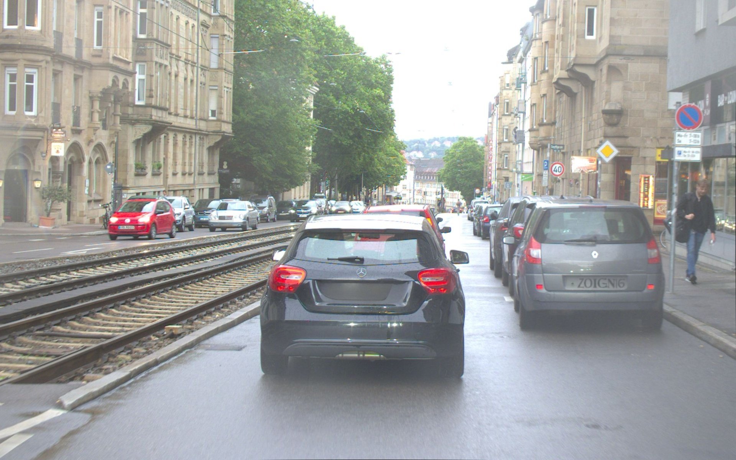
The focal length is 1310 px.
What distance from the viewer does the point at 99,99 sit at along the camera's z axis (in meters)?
60.9

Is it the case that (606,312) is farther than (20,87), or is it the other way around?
(20,87)

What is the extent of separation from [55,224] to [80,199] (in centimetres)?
147

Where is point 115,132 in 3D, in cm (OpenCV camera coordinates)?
(-1213, -445, 6372)

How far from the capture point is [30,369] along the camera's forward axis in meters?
12.9

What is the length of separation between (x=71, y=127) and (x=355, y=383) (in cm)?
4766

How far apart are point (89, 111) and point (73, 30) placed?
13.7ft

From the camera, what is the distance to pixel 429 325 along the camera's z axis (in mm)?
10662

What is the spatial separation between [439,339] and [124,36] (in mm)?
52651

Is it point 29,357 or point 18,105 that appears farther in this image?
point 18,105

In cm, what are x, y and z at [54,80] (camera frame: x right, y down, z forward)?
(-1263, -584, 5335)

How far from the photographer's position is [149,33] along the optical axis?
69378mm

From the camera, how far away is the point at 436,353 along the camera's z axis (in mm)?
10540

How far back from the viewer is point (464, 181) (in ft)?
35.0

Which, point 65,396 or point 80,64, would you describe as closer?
point 65,396

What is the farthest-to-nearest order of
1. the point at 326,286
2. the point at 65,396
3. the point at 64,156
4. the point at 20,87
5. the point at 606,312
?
the point at 64,156 → the point at 20,87 → the point at 606,312 → the point at 326,286 → the point at 65,396

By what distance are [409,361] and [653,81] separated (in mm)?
42482

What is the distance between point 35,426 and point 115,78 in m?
53.5

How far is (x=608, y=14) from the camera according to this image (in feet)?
183

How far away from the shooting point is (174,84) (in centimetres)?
7178

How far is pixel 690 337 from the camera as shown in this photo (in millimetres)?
15434

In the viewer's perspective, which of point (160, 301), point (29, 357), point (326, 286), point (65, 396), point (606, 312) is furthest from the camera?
point (160, 301)

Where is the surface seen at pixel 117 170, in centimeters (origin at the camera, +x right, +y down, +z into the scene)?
(-1224, -268, 6495)
